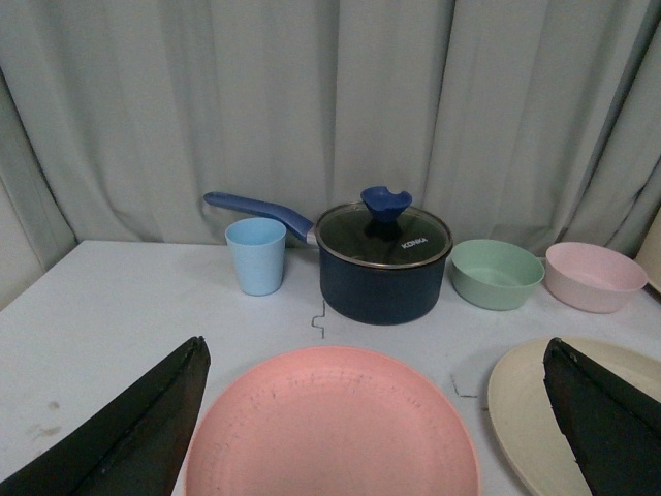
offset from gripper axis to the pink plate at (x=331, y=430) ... 0.8 cm left and 25.6 cm down
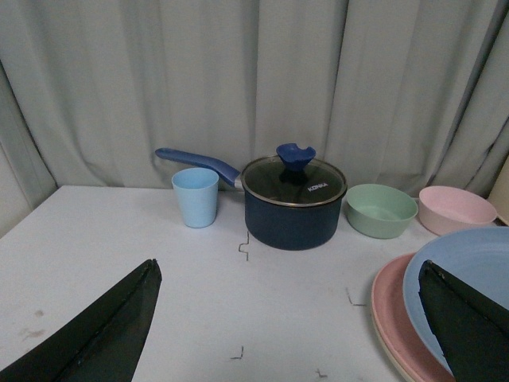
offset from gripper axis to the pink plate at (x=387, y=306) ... 15.4 cm right and 24.0 cm down
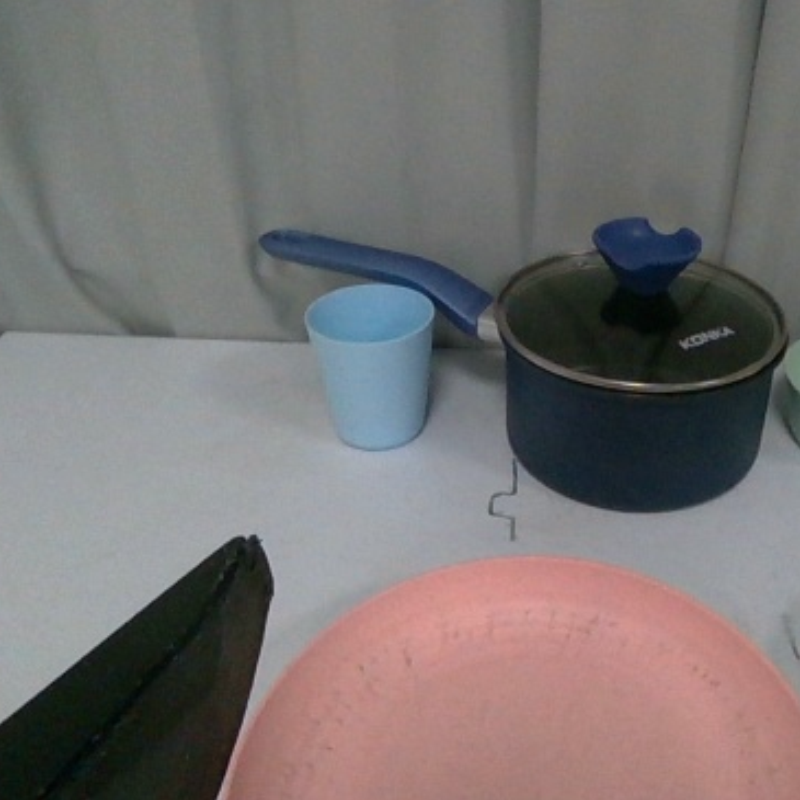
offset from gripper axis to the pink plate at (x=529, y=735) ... 0.8 cm left and 25.7 cm down
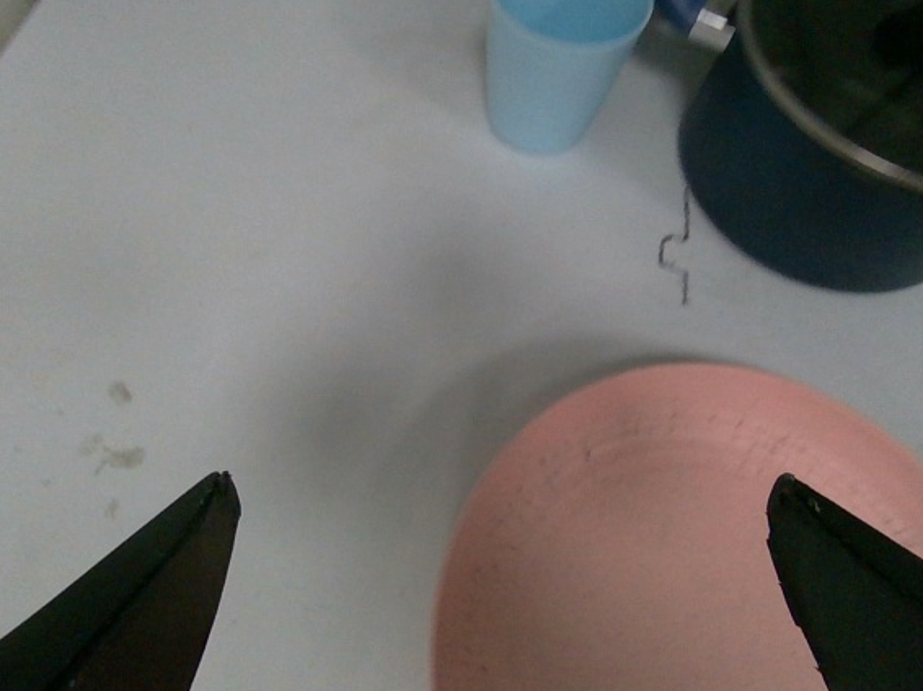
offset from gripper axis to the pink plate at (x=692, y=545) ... 10.2 cm right and 14.2 cm down
